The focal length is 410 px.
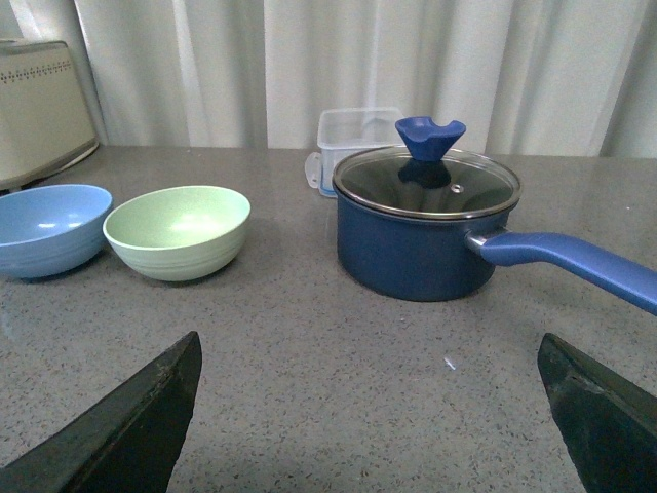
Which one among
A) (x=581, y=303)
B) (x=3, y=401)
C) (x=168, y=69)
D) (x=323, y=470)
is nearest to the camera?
(x=323, y=470)

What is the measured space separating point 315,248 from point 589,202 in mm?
389

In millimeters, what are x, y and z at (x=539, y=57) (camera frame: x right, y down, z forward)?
(341, -315, 656)

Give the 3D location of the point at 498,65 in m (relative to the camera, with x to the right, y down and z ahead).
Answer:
(0.271, -0.298, 0.649)

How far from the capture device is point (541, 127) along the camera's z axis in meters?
0.70

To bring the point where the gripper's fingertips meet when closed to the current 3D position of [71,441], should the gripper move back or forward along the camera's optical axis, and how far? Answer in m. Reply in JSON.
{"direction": "back", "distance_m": 0.036}

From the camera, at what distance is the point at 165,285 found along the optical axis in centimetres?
38.6

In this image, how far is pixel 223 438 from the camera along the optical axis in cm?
24.8

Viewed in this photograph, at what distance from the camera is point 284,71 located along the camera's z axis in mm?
677

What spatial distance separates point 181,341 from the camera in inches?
3.69

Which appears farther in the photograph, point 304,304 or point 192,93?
point 192,93

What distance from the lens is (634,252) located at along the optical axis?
44.0 centimetres

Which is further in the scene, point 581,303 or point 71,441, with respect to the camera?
point 581,303

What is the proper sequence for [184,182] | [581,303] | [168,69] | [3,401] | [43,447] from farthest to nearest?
[168,69] > [184,182] > [581,303] > [3,401] > [43,447]

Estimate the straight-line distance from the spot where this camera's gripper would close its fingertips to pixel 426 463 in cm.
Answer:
17.2

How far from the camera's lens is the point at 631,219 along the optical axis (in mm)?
508

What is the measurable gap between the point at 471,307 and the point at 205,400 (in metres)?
0.23

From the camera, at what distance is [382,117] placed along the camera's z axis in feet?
2.34

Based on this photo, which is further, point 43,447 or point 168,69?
point 168,69

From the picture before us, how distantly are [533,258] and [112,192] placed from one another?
1.836 feet

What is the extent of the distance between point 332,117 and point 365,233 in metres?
0.43

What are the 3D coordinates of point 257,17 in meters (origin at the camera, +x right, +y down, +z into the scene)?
(-0.115, -0.375, 0.652)

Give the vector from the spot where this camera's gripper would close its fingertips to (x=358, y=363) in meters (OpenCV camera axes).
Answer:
(0.014, 0.059, 0.199)

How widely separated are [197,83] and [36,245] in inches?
17.70

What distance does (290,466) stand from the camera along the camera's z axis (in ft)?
0.76

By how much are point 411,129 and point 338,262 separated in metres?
0.15

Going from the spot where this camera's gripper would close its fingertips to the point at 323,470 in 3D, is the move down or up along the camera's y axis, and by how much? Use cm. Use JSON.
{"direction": "down", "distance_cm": 10.1}
